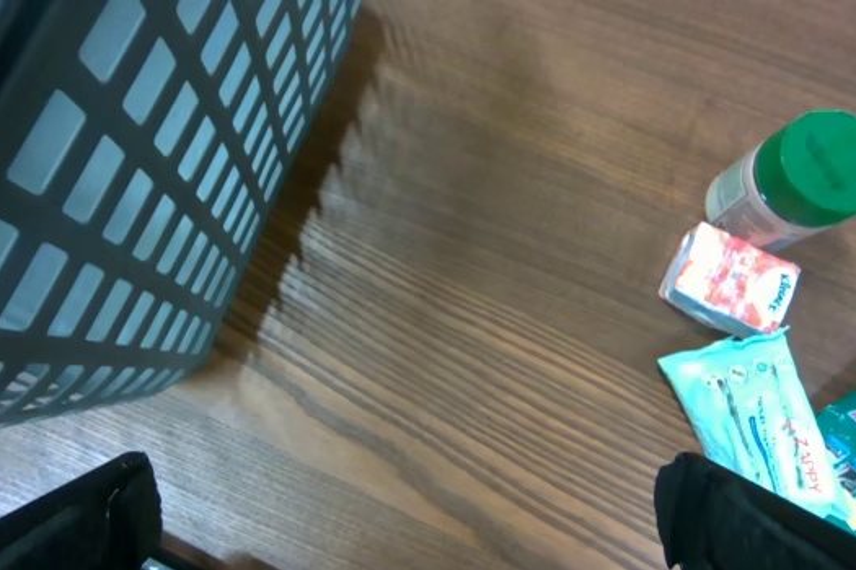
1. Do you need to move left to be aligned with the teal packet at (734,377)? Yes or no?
No
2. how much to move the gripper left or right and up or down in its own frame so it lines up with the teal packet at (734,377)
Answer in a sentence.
It's 0.201 m right and 0.119 m down in the gripper's frame.
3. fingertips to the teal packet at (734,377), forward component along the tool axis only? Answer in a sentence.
I'd say 0.203 m.
